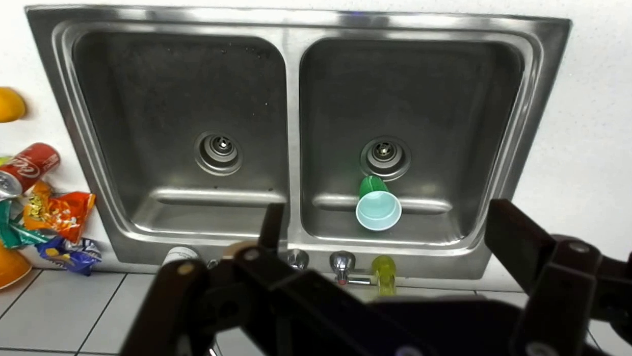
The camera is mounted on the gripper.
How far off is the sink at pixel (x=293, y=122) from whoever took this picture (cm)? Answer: Roughly 65.3 cm.
